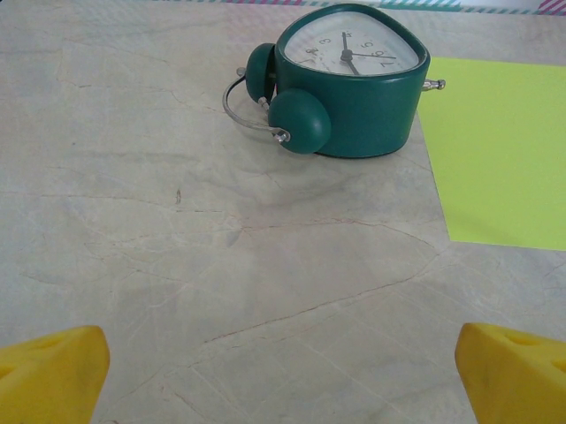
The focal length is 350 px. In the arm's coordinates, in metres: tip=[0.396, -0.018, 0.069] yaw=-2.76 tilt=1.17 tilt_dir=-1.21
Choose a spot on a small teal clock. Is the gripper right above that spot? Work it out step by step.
Small teal clock: pixel (347, 68)
Going straight down, the gripper lands at: (274, 393)
Offset right in the picture ≈ 0.036 m
Offset up in the picture ≈ 0.147 m
Picture right, in the arm's axes = (cos(yaw), sin(yaw)) = (cos(-2.76), sin(-2.76)) = (-0.928, -0.372)
Picture up, in the arm's axes = (-sin(yaw), cos(yaw)) = (0.372, -0.928)
Move = offset right × picture right + offset up × picture up = 0.036 × (-0.928, -0.372) + 0.147 × (0.372, -0.928) = (0.021, -0.150) m
Target = tip + move = (0.396, -0.018) + (0.021, -0.150) = (0.417, -0.168) m
Length of the move = √(0.021² + (-0.150)²) = 0.151 m
Lined up (within 0.02 m)? 0.151 ≥ 0.02, so no
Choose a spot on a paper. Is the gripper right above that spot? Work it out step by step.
Paper: pixel (493, 128)
Going straight down, the gripper lands at: (274, 393)
Offset right in the picture ≈ 0.151 m
Offset up in the picture ≈ 0.167 m
Picture right, in the arm's axes = (cos(yaw), sin(yaw)) = (cos(-2.76), sin(-2.76)) = (-0.928, -0.372)
Picture up, in the arm's axes = (-sin(yaw), cos(yaw)) = (0.372, -0.928)
Move = offset right × picture right + offset up × picture up = 0.151 × (-0.928, -0.372) + 0.167 × (0.372, -0.928) = (-0.078, -0.211) m
Target = tip + move = (0.396, -0.018) + (-0.078, -0.211) = (0.318, -0.229) m
Length of the move = √((-0.078)² + (-0.211)²) = 0.225 m
Lined up (within 0.02 m)? 0.225 ≥ 0.02, so no
